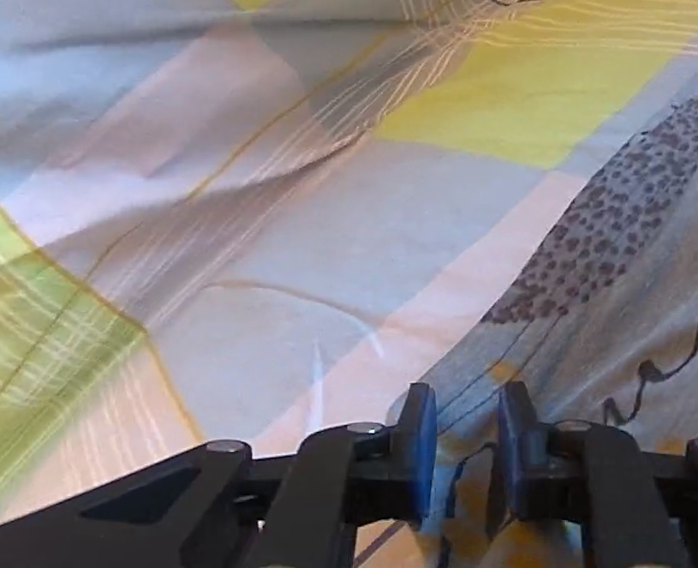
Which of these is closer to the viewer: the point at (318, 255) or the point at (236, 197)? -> Going with the point at (318, 255).
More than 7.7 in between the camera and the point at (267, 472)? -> Nope.
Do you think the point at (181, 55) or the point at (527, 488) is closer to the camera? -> Should be the point at (527, 488).
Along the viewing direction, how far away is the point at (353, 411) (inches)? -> It's about 8.0 in away.
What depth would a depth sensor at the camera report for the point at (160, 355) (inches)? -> Somewhere near 12.1 in.
